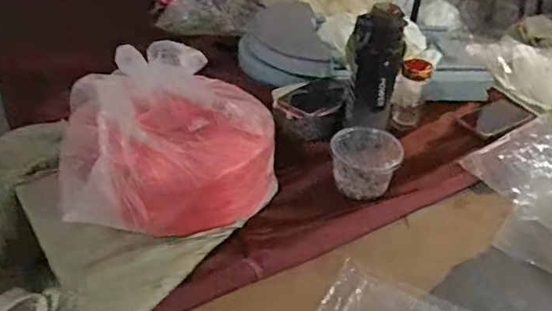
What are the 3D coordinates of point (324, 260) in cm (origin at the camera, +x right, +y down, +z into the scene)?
(6.6, 14.4, 71.1)

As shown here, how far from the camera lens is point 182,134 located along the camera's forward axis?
725mm

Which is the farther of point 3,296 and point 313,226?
point 3,296

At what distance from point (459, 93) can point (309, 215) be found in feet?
1.553

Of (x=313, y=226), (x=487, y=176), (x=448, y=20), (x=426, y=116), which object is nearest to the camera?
(x=313, y=226)

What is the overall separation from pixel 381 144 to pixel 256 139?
8.99 inches

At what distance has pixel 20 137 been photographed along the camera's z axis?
2.819 ft

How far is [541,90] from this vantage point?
1.249m

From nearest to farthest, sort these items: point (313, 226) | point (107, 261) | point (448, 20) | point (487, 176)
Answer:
point (107, 261), point (313, 226), point (487, 176), point (448, 20)

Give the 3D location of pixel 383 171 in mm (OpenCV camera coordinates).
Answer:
(161, 24, 781)

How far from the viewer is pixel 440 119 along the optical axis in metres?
0.975

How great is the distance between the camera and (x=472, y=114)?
1012 millimetres

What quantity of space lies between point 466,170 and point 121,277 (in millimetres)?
575

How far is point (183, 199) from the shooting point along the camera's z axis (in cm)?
68.2

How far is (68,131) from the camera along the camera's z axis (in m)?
0.684

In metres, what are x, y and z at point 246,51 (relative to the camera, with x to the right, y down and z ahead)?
(-0.060, -0.211, 1.051)

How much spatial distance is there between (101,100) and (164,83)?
93mm

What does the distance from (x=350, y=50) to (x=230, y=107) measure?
261 mm

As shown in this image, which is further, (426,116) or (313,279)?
(426,116)

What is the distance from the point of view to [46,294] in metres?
0.904

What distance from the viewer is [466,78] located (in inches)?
41.95

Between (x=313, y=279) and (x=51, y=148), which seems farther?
(x=51, y=148)

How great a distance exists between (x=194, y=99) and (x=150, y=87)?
0.251 ft
